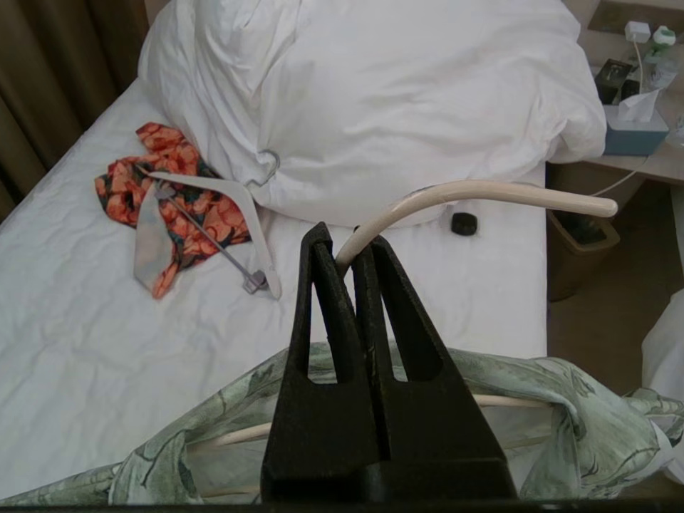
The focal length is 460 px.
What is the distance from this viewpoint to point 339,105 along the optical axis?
0.880 meters

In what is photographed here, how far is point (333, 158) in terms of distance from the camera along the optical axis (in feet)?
3.007

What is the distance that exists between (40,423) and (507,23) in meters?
1.138

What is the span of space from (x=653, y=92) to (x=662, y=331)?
2.153 feet

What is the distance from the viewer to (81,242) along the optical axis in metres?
0.964

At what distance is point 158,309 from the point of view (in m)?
0.881

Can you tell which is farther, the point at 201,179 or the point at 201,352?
the point at 201,179

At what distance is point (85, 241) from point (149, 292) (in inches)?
8.31

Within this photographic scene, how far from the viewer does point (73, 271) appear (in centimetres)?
92.0

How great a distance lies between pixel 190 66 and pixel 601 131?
38.54 inches

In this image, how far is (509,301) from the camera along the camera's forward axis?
3.093 feet

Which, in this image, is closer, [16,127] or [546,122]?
[546,122]

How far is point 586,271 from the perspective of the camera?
4.991 ft

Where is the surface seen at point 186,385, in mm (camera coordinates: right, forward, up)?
(-276, 790, -227)

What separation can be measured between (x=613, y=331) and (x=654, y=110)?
2.258ft

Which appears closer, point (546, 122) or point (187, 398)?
point (187, 398)

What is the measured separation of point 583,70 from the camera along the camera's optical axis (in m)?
1.061

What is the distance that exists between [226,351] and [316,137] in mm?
449

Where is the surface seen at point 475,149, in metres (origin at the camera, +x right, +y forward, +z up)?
(0.268, 0.947, 0.217)

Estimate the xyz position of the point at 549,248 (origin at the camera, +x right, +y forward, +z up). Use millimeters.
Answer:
(673, 1536, 27)

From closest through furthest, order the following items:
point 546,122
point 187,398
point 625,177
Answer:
point 187,398, point 546,122, point 625,177

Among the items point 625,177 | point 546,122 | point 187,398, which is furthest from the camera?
point 625,177

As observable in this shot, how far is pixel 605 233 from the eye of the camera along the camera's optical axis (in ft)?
4.907
